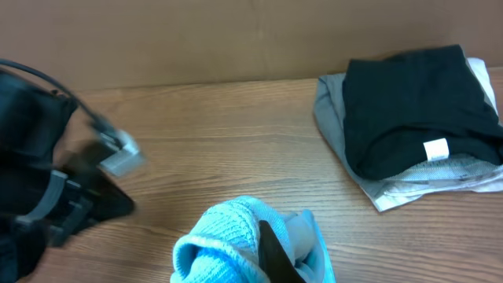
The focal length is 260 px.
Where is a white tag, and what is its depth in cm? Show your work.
Location: (435, 146)
Edges: (434, 140), (439, 160)
Size in the image = sqrt((439 - 434)**2 + (160 - 140)**2) = 21 px
Physical size ~ 2.9 cm
Distance from the camera = focal length * physical size / size in the image = 260 * 2.9 / 21 = 35.9 cm
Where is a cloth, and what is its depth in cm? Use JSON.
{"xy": [413, 93], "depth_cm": 38.2}
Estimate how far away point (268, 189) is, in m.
0.531
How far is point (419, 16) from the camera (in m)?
0.462
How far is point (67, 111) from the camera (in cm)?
26.1
